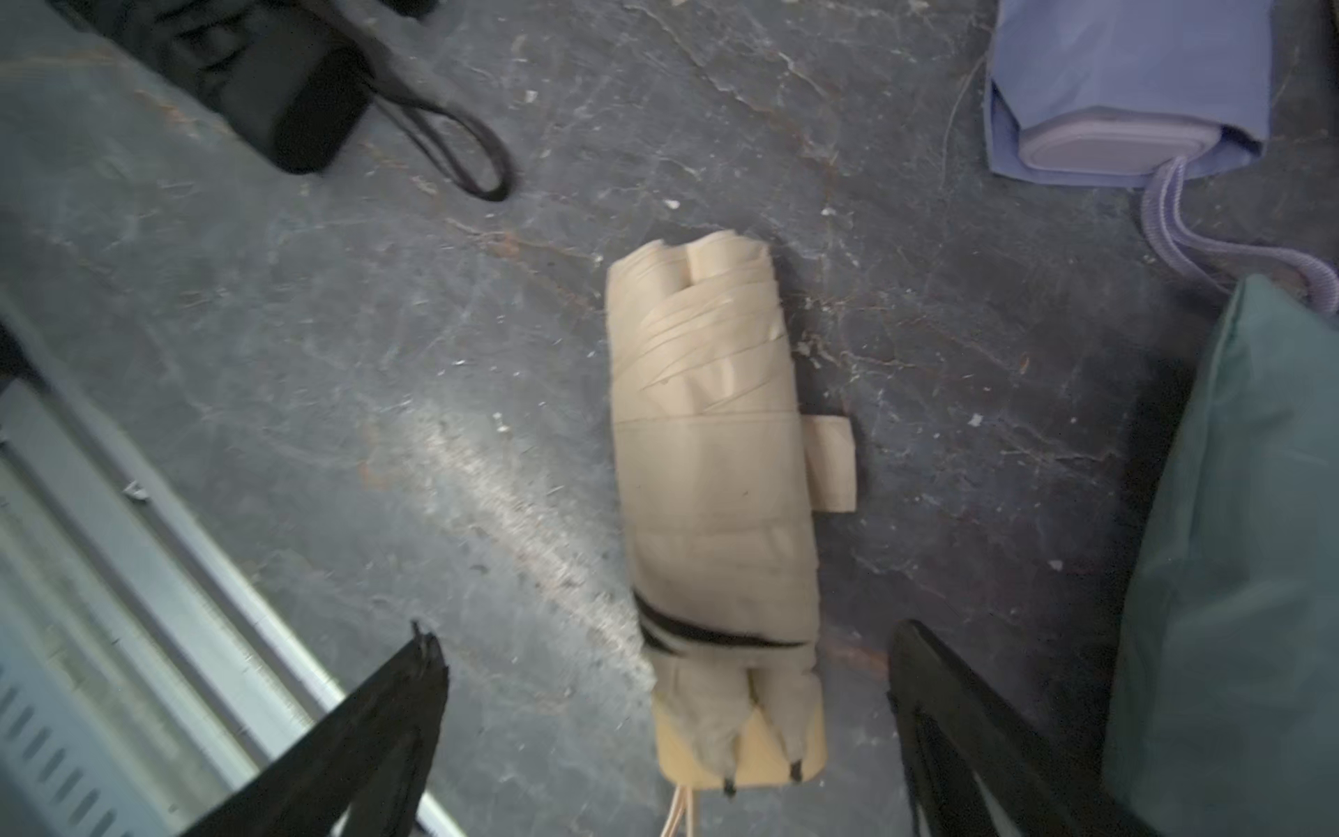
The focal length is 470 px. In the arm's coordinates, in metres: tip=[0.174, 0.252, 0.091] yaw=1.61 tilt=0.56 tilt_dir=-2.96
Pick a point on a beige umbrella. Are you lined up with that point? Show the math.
Beige umbrella: pixel (727, 469)
Spot straight below the gripper: (672, 612)
Offset right in the image ≈ 0.015 m
Offset up in the image ≈ 0.036 m
Image right, in the arm's axes = (cos(yaw), sin(yaw)) = (cos(1.61), sin(1.61)) = (-0.039, 0.999)
Image up, in the arm's axes = (-sin(yaw), cos(yaw)) = (-0.999, -0.039)
Move = offset right × image right + offset up × image up = 0.015 × (-0.039, 0.999) + 0.036 × (-0.999, -0.039) = (-0.037, 0.014) m
Goal = tip + move = (0.174, 0.252) + (-0.037, 0.014) = (0.137, 0.266) m
Distance to move = √((-0.037)² + 0.014²) = 0.040 m
Lined up (within 0.02 m)? 0.040 ≥ 0.02, so no
